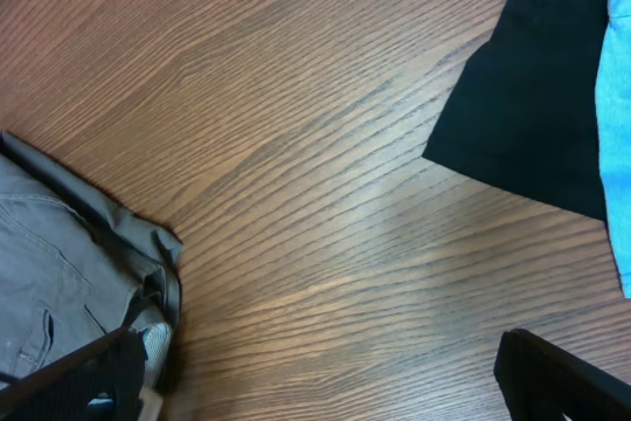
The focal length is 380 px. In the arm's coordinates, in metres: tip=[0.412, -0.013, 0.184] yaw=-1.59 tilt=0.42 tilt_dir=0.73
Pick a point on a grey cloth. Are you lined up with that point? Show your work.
Grey cloth: pixel (64, 274)
Where the gripper would land: (398, 224)
Offset right in the image ~ -0.320 m
Offset up in the image ~ -0.065 m
Image right, in the arm's axes = (cos(yaw), sin(yaw)) = (cos(-1.59), sin(-1.59)) = (-0.019, -1.000)
Image up, in the arm's axes = (-sin(yaw), cos(yaw)) = (1.000, -0.019)
Move = offset right * image right + offset up * image up = -0.320 * (-0.019, -1.000) + (-0.065) * (1.000, -0.019) = (-0.059, 0.321) m
Goal = tip + move = (0.412, -0.013) + (-0.059, 0.321) = (0.353, 0.308) m
Length of the move = sqrt((-0.059)**2 + 0.321**2) = 0.326 m
Lined up (within 0.02 m)? 0.326 >= 0.02, so no
